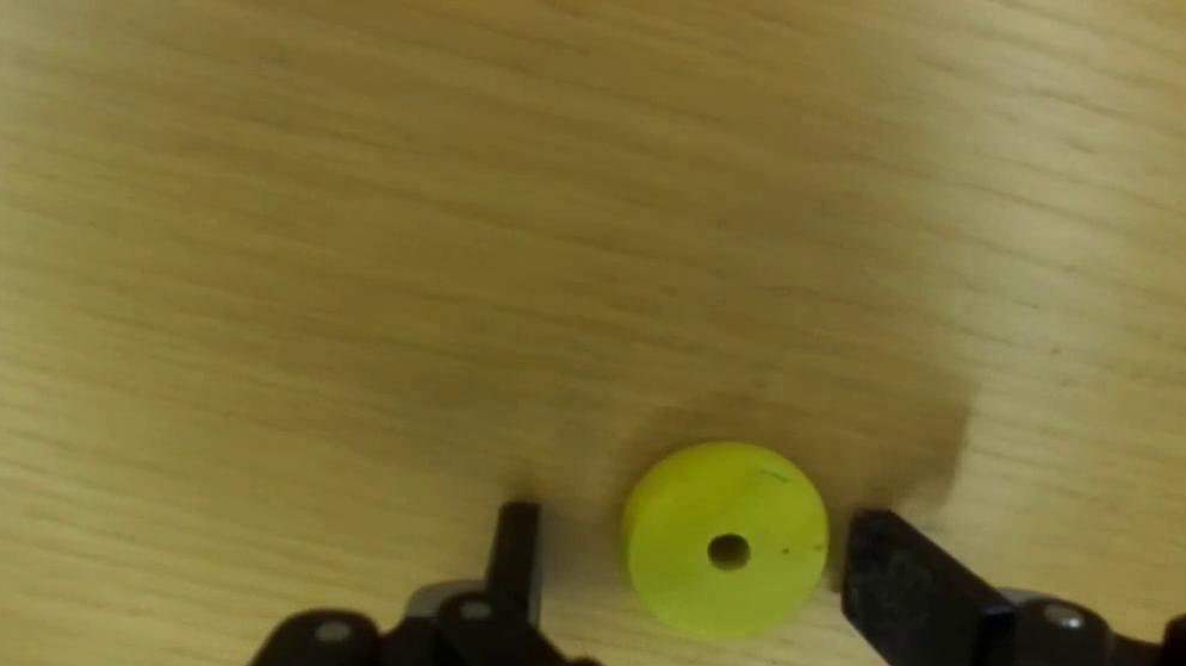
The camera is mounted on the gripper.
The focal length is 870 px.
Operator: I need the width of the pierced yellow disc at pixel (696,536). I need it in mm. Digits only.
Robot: 36
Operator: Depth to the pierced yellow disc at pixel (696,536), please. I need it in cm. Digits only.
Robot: 15.4
